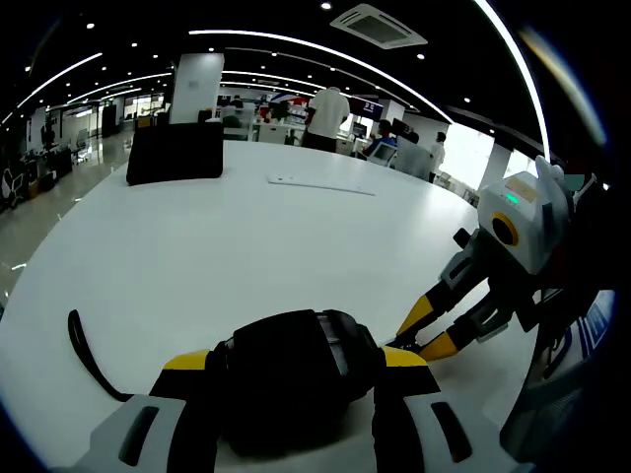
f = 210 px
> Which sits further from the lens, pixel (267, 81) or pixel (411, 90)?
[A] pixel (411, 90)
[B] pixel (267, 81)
B
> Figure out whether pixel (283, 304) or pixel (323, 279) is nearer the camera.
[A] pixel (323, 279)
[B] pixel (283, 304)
B
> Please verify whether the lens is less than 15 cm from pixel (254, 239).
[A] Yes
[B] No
B
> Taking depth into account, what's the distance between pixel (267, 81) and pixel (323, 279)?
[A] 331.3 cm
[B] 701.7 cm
B
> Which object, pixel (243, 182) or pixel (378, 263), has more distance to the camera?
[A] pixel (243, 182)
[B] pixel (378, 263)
A
